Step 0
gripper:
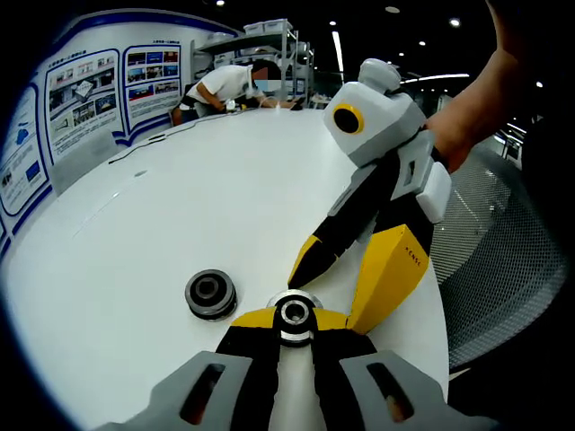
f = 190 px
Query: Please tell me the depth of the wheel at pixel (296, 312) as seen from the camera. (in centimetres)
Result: 12.3 centimetres.
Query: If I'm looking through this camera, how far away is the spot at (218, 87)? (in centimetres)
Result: 119.8 centimetres.
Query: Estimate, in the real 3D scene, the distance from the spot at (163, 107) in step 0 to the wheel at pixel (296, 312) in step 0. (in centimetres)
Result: 283.9 centimetres.
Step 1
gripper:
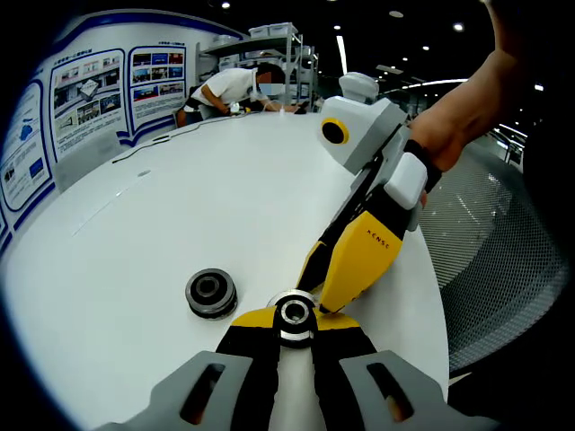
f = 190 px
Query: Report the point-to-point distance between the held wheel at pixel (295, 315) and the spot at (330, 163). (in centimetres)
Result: 35.4 centimetres.
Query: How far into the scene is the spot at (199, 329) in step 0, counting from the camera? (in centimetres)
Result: 12.1 centimetres.
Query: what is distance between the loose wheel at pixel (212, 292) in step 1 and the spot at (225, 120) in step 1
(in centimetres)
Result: 122.2 centimetres.
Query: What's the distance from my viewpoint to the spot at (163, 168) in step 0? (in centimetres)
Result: 38.2 centimetres.
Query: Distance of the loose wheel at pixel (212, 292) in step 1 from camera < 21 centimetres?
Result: Yes.
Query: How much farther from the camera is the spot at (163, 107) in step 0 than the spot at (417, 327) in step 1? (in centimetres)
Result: 165.5 centimetres.
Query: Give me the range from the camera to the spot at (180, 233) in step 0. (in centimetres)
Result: 20.7 centimetres.
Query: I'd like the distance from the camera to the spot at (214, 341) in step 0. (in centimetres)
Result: 11.6 centimetres.
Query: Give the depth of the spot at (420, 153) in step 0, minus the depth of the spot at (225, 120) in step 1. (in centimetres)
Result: -96.7 centimetres.
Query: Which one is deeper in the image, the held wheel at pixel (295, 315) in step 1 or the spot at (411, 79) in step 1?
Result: The spot at (411, 79) in step 1.
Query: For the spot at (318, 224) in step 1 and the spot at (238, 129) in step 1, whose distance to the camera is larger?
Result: The spot at (238, 129) in step 1.
